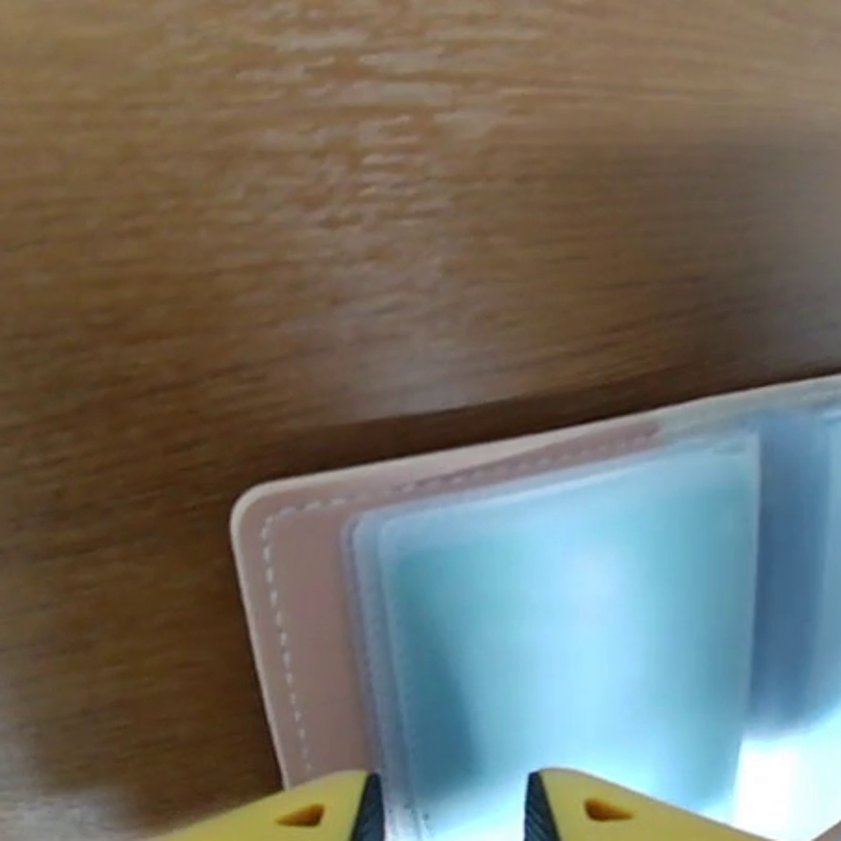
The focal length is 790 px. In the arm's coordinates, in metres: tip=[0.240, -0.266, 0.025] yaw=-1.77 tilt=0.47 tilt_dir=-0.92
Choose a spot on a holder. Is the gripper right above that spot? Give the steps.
Holder: pixel (294, 596)
Where the gripper would land: (459, 749)
Offset right in the picture ≈ -0.021 m
Offset up in the picture ≈ 0.023 m
Picture right, in the arm's axes = (cos(yaw), sin(yaw)) = (cos(-1.77), sin(-1.77)) = (-0.198, -0.980)
Picture up, in the arm's axes = (-sin(yaw), cos(yaw)) = (0.980, -0.198)
Move = offset right · picture right + offset up · picture up = -0.021 · (-0.198, -0.980) + 0.023 · (0.980, -0.198) = (0.027, 0.016) m
Goal = tip + move = (0.240, -0.266) + (0.027, 0.016) = (0.267, -0.250) m
Distance to move = √(0.027² + 0.016²) = 0.031 m
Lined up (within 0.02 m)? 0.031 ≥ 0.02, so no
